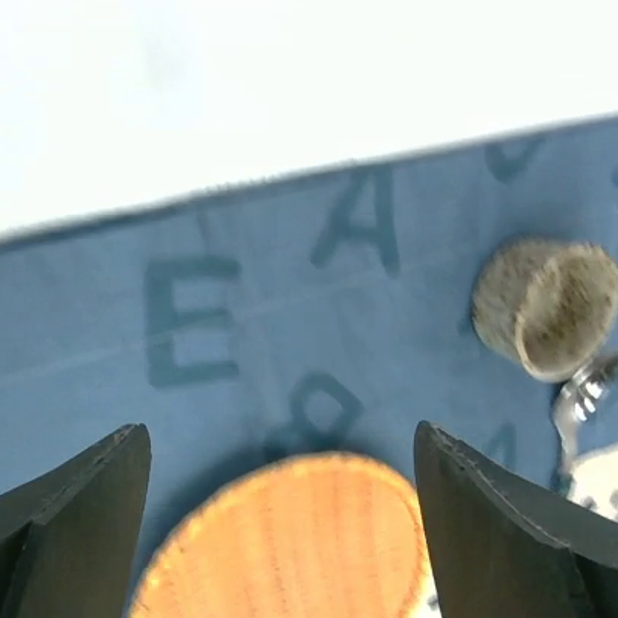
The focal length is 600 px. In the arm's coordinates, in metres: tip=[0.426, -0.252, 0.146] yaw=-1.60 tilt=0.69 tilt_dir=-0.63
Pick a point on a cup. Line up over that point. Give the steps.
Cup: at (563, 329)
Spot straight below the gripper: (161, 324)
Error right in the image ≈ 0.232 m
Error up in the image ≈ -0.026 m
Image right, in the arm's axes = (cos(yaw), sin(yaw)) = (cos(-1.60), sin(-1.60)) = (-0.029, -1.000)
Image up, in the arm's axes = (-sin(yaw), cos(yaw)) = (1.000, -0.029)
Move = error right × image right + error up × image up = 0.232 × (-0.029, -1.000) + (-0.026) × (1.000, -0.029) = (-0.033, -0.231) m
Target = tip + move = (0.426, -0.252) + (-0.033, -0.231) = (0.393, -0.483) m
Length of the move = √((-0.033)² + (-0.231)²) = 0.233 m
Lined up before moving (within 0.02 m)? 0.233 ≥ 0.02, so no
